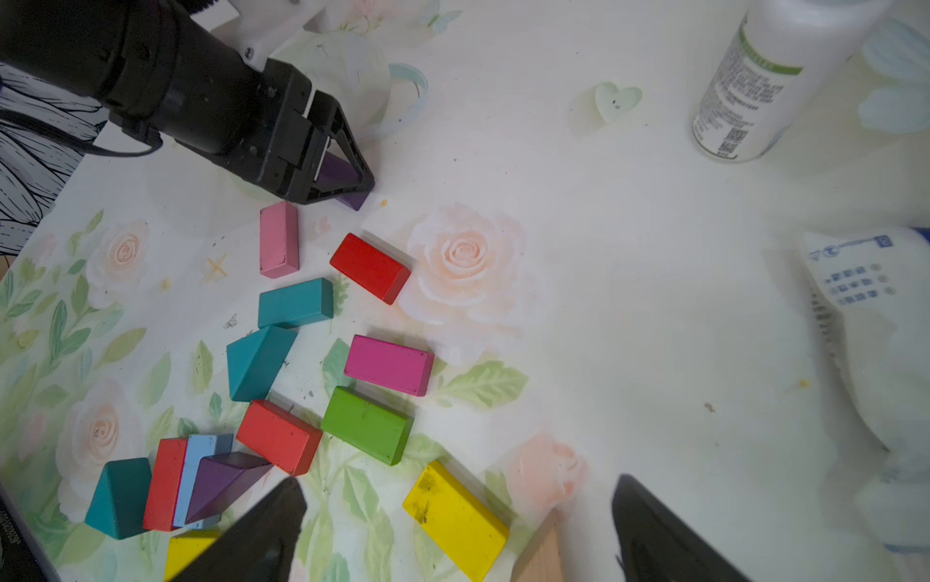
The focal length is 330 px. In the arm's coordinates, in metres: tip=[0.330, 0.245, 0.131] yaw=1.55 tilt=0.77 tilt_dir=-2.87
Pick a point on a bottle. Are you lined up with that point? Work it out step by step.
Bottle: pixel (754, 90)
Going straight down, the gripper lands at: (509, 442)
Offset right in the image ~ 0.139 m
Offset up in the image ~ 0.169 m
Image right, in the arm's axes = (cos(yaw), sin(yaw)) = (cos(1.55), sin(1.55)) = (0.021, 1.000)
Image up, in the arm's axes = (-sin(yaw), cos(yaw)) = (-1.000, 0.021)
Move = offset right * image right + offset up * image up = 0.139 * (0.021, 1.000) + 0.169 * (-1.000, 0.021) = (-0.166, 0.143) m
New position = tip + move = (0.330, 0.245) + (-0.166, 0.143) = (0.164, 0.388) m
Length of the move = sqrt((-0.166)**2 + 0.143**2) = 0.219 m
Lined up (within 0.02 m)? 0.219 >= 0.02, so no
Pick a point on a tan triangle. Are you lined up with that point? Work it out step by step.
Tan triangle: pixel (541, 559)
Going straight down, the gripper lands at: (509, 442)
Offset right in the image ~ 0.018 m
Offset up in the image ~ -0.048 m
Image right, in the arm's axes = (cos(yaw), sin(yaw)) = (cos(1.55), sin(1.55)) = (0.021, 1.000)
Image up, in the arm's axes = (-sin(yaw), cos(yaw)) = (-1.000, 0.021)
Move = offset right * image right + offset up * image up = 0.018 * (0.021, 1.000) + (-0.048) * (-1.000, 0.021) = (0.048, 0.017) m
New position = tip + move = (0.330, 0.245) + (0.048, 0.017) = (0.378, 0.262) m
Length of the move = sqrt(0.048**2 + 0.017**2) = 0.051 m
Lined up (within 0.02 m)? 0.051 >= 0.02, so no
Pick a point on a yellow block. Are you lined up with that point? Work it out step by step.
Yellow block: pixel (189, 546)
Going straight down, the gripper lands at: (509, 442)
Offset right in the image ~ -0.230 m
Offset up in the image ~ -0.072 m
Image right, in the arm's axes = (cos(yaw), sin(yaw)) = (cos(1.55), sin(1.55)) = (0.021, 1.000)
Image up, in the arm's axes = (-sin(yaw), cos(yaw)) = (-1.000, 0.021)
Move = offset right * image right + offset up * image up = -0.230 * (0.021, 1.000) + (-0.072) * (-1.000, 0.021) = (0.067, -0.232) m
New position = tip + move = (0.330, 0.245) + (0.067, -0.232) = (0.397, 0.013) m
Length of the move = sqrt(0.067**2 + (-0.232)**2) = 0.241 m
Lined up (within 0.02 m)? 0.241 >= 0.02, so no
